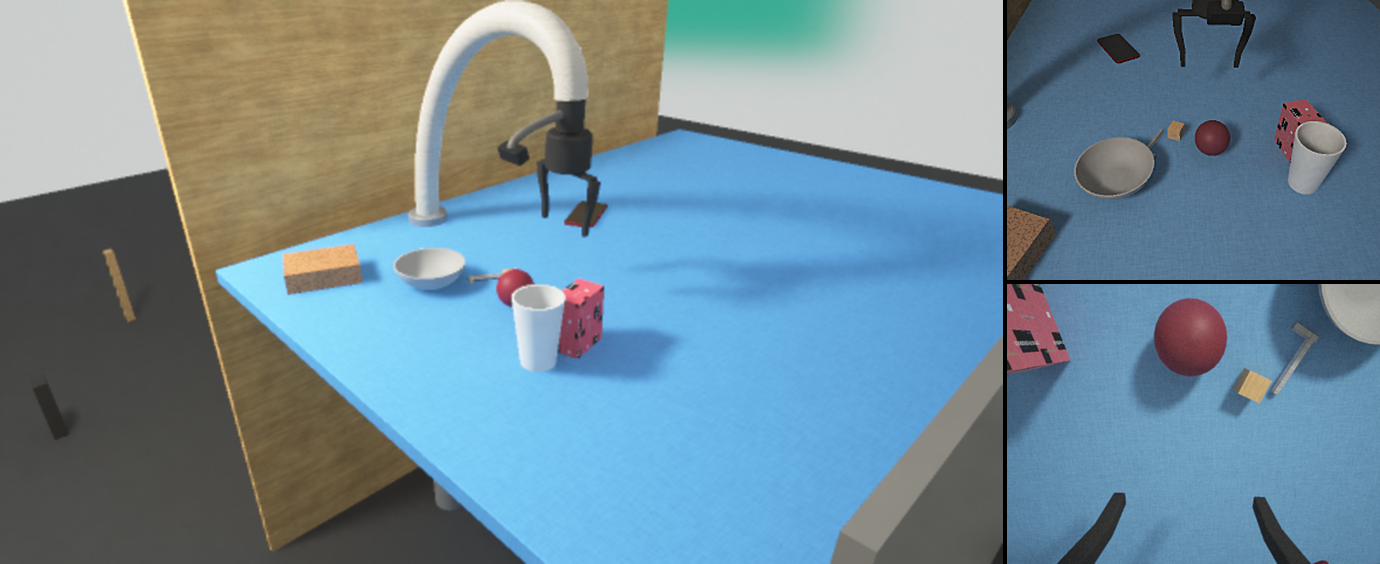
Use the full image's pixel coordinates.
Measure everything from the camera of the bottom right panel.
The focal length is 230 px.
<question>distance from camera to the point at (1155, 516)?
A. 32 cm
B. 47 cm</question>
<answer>A</answer>
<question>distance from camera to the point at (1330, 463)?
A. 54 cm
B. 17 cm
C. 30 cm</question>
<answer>C</answer>
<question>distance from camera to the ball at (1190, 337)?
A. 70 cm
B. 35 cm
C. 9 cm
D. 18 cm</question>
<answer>D</answer>
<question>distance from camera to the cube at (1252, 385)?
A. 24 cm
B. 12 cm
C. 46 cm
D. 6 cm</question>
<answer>A</answer>
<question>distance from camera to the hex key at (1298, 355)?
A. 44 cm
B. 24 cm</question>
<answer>B</answer>
